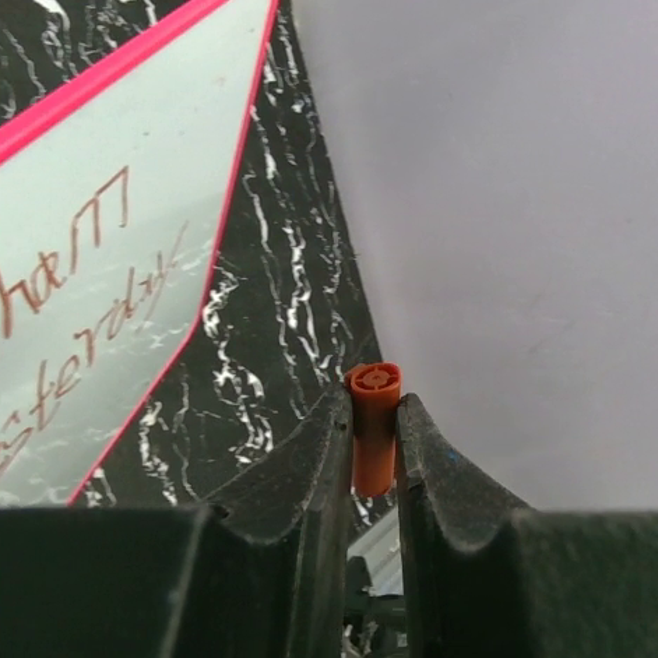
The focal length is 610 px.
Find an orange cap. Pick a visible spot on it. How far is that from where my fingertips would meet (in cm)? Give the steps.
Where the fingertips would meet: at (372, 404), depth ≈ 14.9 cm
Orange cap: at (373, 411), depth ≈ 13.8 cm
Ahead = object depth − fingertip depth = 13.8 − 14.9 = -1.1 cm
Right of the fingertips ≈ 0.1 cm
Down from the fingertips ≈ 0.0 cm
Distance = √(ahead² + right² + down²) = √((-1.1)² + 0.1² + 0.0²) = 1.1 cm
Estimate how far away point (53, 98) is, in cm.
16.3
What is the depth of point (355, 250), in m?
0.743
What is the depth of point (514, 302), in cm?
67.4
